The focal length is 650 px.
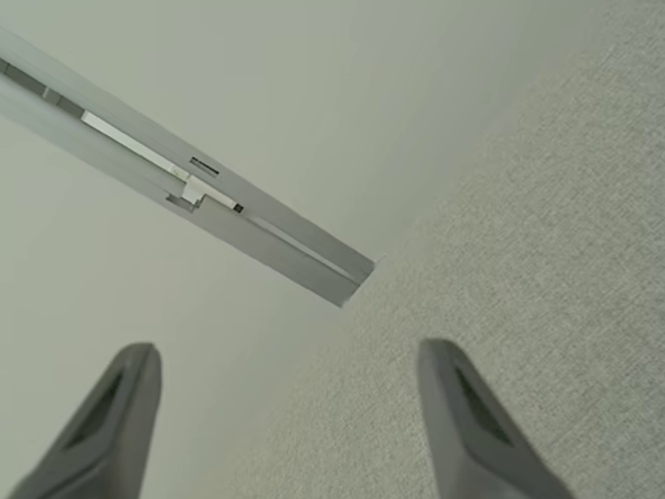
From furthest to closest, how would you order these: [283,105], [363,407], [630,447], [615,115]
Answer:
[283,105], [363,407], [615,115], [630,447]

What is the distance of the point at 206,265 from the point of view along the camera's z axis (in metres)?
0.800

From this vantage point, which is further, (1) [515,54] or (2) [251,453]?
(1) [515,54]

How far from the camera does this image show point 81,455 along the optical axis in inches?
3.14

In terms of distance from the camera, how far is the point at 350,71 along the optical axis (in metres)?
0.721

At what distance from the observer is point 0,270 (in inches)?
30.56

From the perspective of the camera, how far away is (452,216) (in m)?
0.425

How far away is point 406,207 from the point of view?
791 millimetres

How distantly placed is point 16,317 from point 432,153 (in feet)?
1.838

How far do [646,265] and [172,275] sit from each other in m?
0.628

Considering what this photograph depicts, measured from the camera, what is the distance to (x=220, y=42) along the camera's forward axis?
0.697 meters

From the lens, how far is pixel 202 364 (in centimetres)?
85.9

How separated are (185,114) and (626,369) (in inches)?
23.10

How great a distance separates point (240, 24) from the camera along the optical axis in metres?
0.691

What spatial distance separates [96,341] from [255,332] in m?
0.214

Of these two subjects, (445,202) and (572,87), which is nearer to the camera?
(572,87)

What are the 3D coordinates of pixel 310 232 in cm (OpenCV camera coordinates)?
(-2.7, -1.9, 79.8)

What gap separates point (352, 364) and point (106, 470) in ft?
1.131

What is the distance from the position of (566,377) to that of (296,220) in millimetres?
551

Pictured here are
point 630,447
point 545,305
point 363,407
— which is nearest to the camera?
point 630,447

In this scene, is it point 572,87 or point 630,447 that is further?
point 572,87

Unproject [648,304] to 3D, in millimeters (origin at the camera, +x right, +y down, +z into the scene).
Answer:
(115, 21, 248)

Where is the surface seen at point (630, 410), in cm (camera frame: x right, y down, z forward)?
(10.2, 5.6, 22.9)
